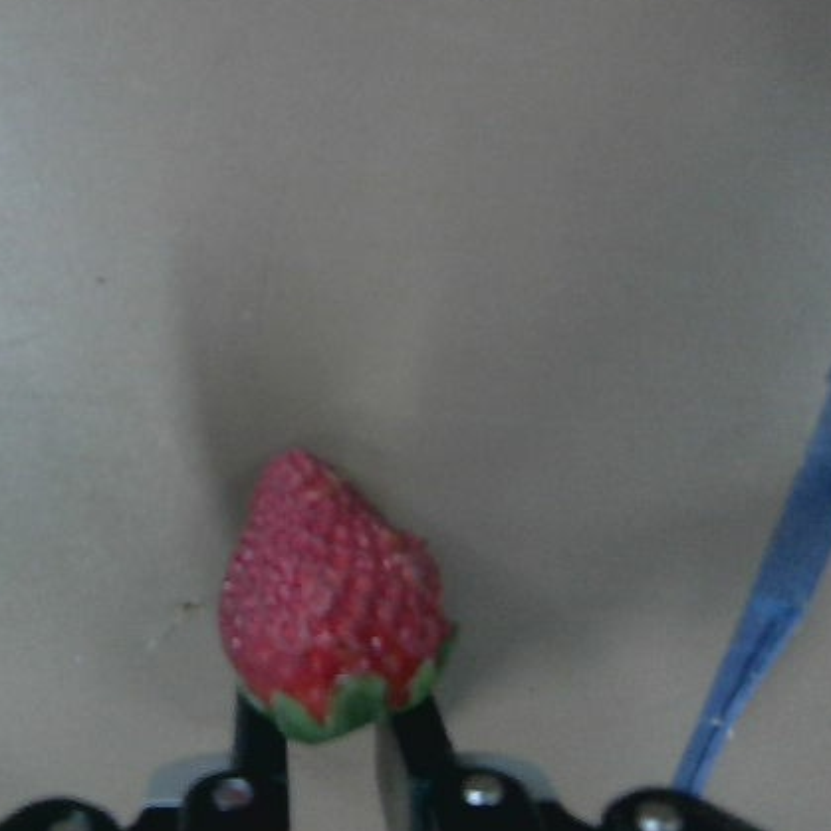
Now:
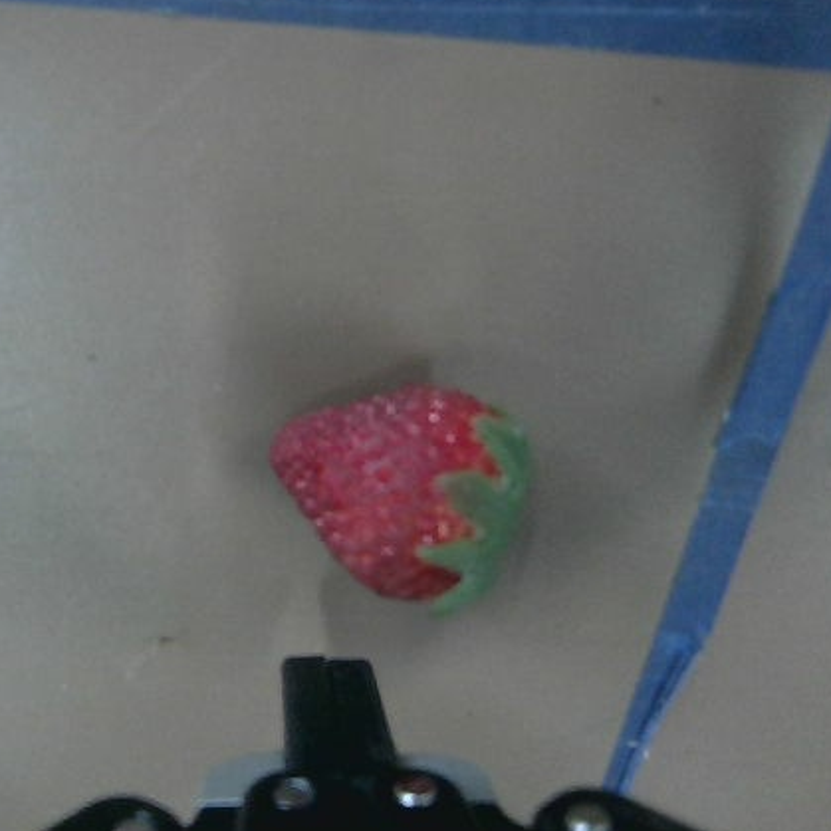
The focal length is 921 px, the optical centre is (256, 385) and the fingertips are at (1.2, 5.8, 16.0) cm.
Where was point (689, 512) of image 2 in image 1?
[791, 460]
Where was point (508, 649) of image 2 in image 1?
[579, 619]
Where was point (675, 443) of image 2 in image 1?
[781, 378]
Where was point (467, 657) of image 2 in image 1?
[532, 629]
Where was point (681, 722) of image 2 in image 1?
[771, 698]
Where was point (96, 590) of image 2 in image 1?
[111, 551]
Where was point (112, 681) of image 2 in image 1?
[131, 652]
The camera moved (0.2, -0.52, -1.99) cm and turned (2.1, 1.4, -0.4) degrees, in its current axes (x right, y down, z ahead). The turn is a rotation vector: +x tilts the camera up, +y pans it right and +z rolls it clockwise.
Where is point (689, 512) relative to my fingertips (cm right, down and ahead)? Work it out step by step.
Same point in image 1: (791, 460)
Lens distortion: small
With the camera's turn undone = (791, 460) rotated by (-2.1, -1.4, 0.4) degrees = (763, 496)
Parallax in x = 763 − 689 = 74 px
Pixels from centre = 763 − 256 = 507 px
Depth = (focal length × move right − pixels from centre × move ahead) / parallax = (921 × 0.2 − 507 × (-1.99)) / 74 = (184.2 − (-1008.93)) / 74 = 1193.13 / 74 = 16.1 cm
Right of the camera = (x − centre x) × depth / focal length = (689 − 256) × 16.1 / 921 = 7.6 cm
Down from the camera = (y − centre y) × depth / focal length = (512 − 385) × 16.1 / 921 = 2.2 cm
Offset = (right, down, depth) − fingertips = (7.6, 2.2, 16.1) − (1.2, 5.8, 16.0) = (6.4, -3.6, 0.1) cm
Would closing now pinch that exact spot? no
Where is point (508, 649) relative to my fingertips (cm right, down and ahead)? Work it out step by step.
Same point in image 1: (579, 619)
Lens distortion: small
With the camera's turn undone = (579, 619) rotated by (-2.1, -1.4, 0.4) degrees = (555, 655)
Parallax in x = 555 − 508 = 47 px
Pixels from centre = 555 − 256 = 299 px
Depth = (focal length × move right − pixels from centre × move ahead) / parallax = (921 × 0.2 − 299 × (-1.99)) / 47 = (184.2 − (-595.01)) / 47 = 779.21 / 47 = 16.6 cm
Right of the camera = (x − centre x) × depth / focal length = (508 − 256) × 16.6 / 921 = 4.5 cm
Down from the camera = (y − centre y) × depth / focal length = (649 − 385) × 16.6 / 921 = 4.8 cm
Offset = (right, down, depth) − fingertips = (4.5, 4.8, 16.6) − (1.2, 5.8, 16.0) = (3.3, -1.0, 0.6) cm
Would closing now pinch that exact spot? maybe
